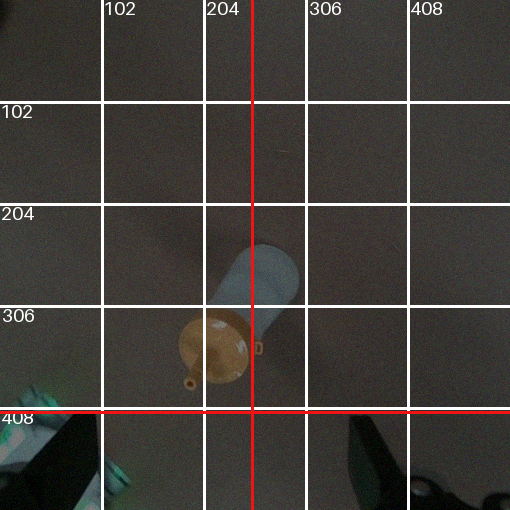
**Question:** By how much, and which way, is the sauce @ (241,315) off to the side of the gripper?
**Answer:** right by 3 millimetres

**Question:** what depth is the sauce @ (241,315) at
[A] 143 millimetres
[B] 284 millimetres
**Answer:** [B]

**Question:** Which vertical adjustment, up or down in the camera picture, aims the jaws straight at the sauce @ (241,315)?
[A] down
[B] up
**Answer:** [B]

